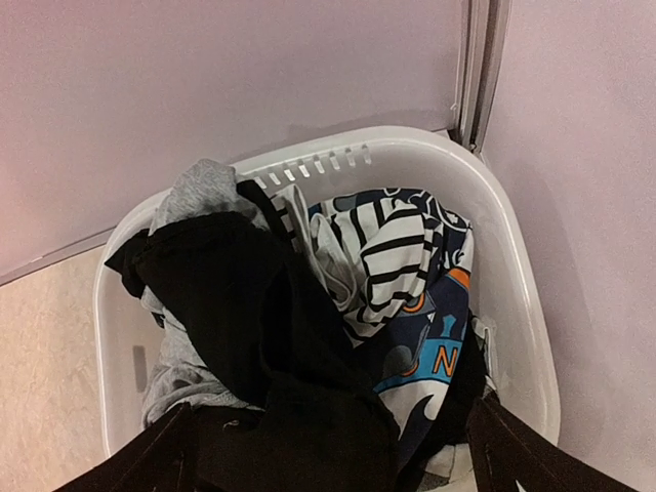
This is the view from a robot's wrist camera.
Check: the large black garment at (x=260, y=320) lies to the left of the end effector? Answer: yes
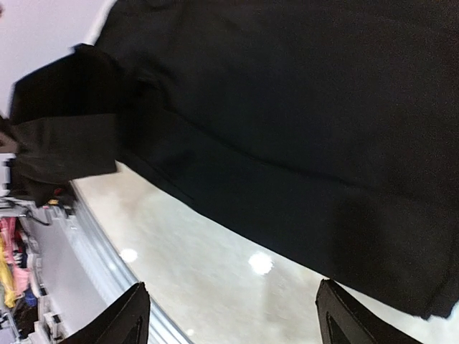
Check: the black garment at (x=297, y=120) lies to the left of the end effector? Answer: no
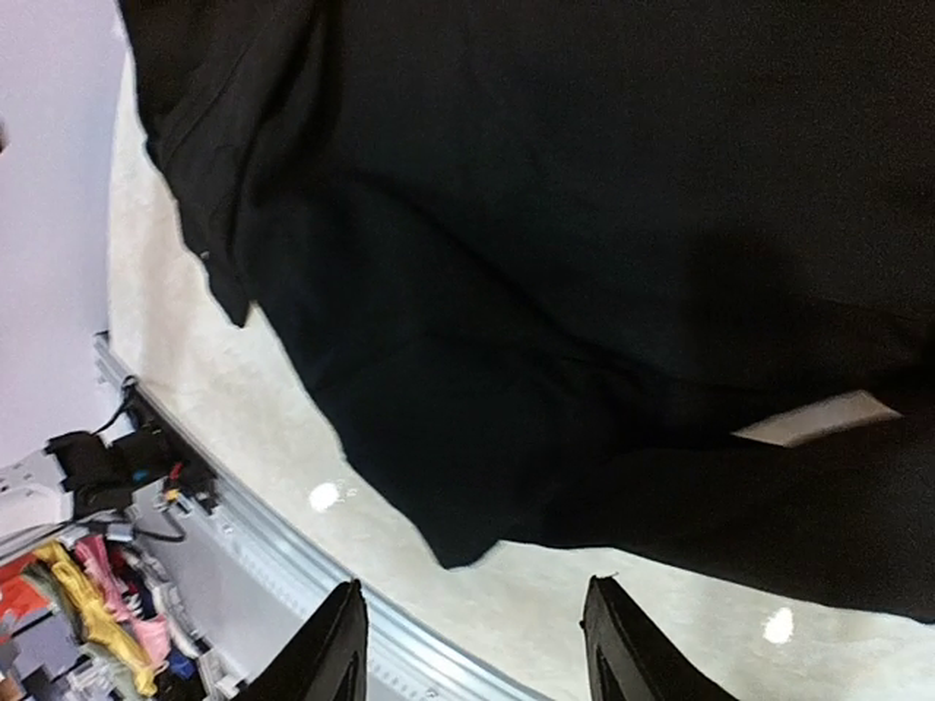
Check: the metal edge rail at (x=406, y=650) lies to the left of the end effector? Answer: yes
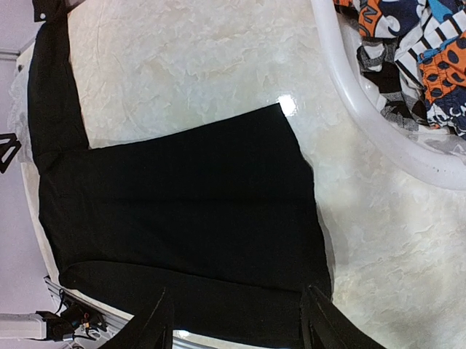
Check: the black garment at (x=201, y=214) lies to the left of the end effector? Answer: yes
